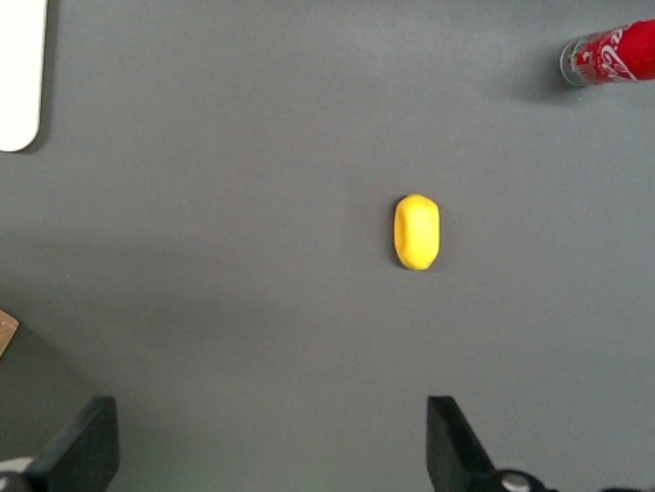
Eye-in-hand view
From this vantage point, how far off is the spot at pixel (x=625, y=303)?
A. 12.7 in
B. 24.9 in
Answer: B
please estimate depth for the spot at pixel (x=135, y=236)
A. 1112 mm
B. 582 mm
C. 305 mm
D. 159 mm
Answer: B
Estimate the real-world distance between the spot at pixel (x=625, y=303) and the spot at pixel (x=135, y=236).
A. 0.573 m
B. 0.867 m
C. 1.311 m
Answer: A
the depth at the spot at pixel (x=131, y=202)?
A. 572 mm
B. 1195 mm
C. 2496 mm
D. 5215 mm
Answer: A
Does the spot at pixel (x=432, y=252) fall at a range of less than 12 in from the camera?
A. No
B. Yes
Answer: A
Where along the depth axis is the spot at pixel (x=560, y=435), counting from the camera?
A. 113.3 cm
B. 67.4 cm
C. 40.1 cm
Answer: B
